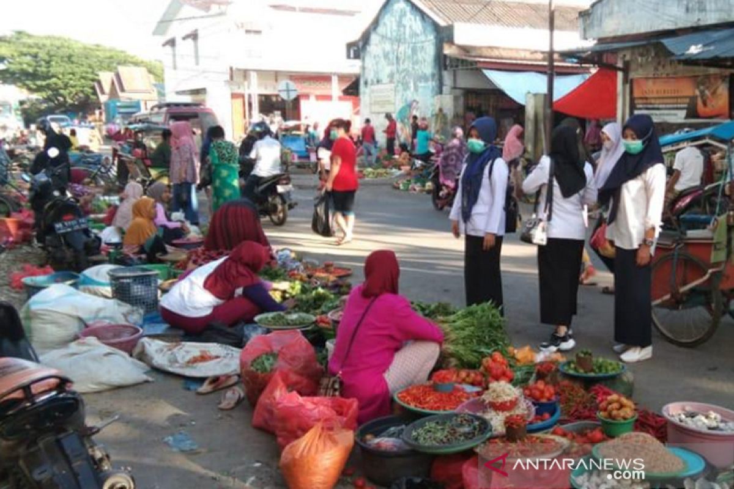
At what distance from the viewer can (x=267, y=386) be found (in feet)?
15.8

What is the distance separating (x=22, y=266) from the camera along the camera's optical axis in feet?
33.0

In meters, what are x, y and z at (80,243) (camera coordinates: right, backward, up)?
(-3.54, -9.27, 0.01)

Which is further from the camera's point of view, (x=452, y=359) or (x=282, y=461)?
(x=452, y=359)

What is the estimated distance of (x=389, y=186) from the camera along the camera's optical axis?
2150 centimetres

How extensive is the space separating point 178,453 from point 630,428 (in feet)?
8.76

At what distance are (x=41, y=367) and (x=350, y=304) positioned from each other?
195 centimetres

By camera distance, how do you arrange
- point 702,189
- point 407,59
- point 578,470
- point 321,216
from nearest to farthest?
point 578,470 → point 702,189 → point 321,216 → point 407,59

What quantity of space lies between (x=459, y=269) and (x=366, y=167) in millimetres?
16642

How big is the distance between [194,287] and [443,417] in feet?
9.86

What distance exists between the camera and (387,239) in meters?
12.1

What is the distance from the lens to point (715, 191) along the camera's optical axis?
7.30m

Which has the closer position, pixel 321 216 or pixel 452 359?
pixel 452 359

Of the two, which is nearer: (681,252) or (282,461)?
(282,461)

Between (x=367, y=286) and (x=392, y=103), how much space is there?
80.2ft

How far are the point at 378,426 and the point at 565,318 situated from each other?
2454mm

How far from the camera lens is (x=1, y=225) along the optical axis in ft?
36.3

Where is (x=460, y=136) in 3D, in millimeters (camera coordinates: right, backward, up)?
(1983, -15859, 2280)

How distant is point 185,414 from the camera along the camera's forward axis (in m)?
5.20

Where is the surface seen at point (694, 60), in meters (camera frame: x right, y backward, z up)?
(5.12, -11.74, 2.87)

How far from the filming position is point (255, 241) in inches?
303

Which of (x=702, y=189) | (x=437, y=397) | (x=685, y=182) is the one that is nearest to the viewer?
(x=437, y=397)

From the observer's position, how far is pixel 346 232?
11.7 metres
